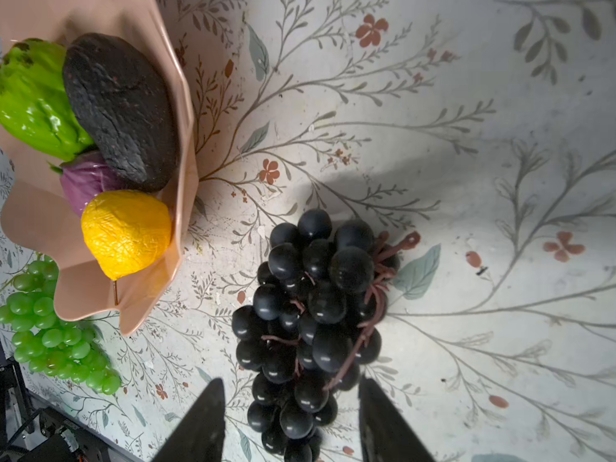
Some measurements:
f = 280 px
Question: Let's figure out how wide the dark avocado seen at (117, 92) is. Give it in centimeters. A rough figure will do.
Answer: Approximately 5 centimeters.

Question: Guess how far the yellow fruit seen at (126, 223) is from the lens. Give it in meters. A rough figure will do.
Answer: It's about 0.17 meters away.

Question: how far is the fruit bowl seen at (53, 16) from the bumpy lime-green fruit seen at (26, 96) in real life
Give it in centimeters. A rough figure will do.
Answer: I'd say 7 centimeters.

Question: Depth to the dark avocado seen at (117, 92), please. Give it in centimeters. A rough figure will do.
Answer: I'd estimate 16 centimeters.

